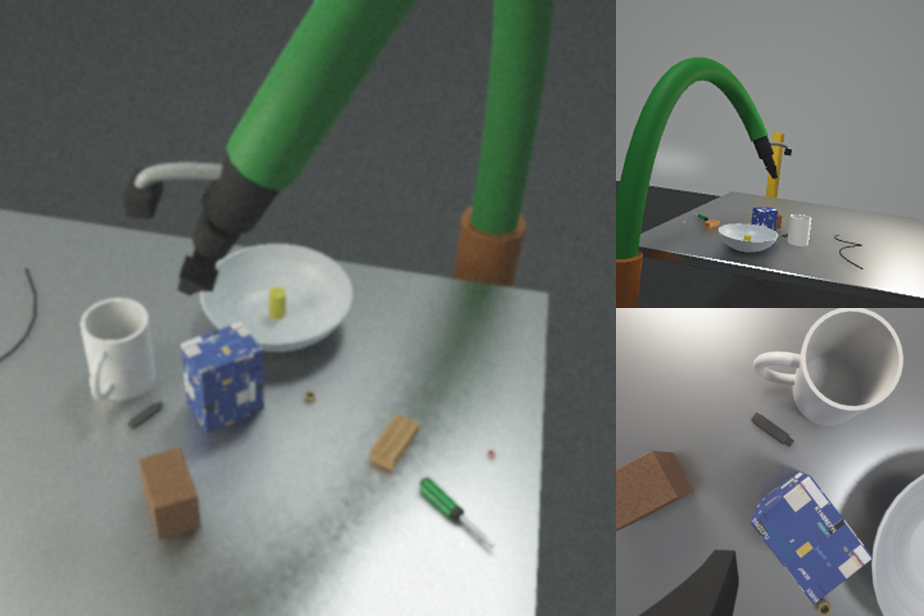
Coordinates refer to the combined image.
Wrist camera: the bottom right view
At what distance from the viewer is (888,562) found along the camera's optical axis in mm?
279

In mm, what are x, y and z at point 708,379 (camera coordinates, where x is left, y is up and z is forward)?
(61, 82, 293)

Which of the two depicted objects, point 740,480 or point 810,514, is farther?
point 740,480

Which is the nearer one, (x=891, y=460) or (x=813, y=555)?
(x=813, y=555)

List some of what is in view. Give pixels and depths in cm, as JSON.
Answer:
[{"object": "nut", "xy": [825, 611], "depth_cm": 29.0}, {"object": "box", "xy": [808, 536], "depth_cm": 19.7}, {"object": "bowl", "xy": [923, 538], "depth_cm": 28.8}, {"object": "mug", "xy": [840, 365], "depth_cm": 28.8}, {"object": "plug", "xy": [772, 429], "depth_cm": 28.6}]

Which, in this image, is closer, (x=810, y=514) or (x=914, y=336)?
(x=810, y=514)

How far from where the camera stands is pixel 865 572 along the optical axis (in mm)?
293

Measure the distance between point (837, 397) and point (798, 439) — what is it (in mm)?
58

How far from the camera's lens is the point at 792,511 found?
0.647 ft

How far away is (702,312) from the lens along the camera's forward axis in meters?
0.293

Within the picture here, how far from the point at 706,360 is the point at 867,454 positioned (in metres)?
0.189

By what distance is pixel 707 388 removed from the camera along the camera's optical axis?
11.56 inches

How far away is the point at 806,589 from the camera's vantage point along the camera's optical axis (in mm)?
197

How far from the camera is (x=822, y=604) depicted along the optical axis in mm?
287

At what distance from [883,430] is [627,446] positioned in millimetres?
258

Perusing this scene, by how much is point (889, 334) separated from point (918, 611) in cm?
25.8

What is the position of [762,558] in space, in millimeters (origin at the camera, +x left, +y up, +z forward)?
(8, -97, 294)

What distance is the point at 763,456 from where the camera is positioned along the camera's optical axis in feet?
0.962
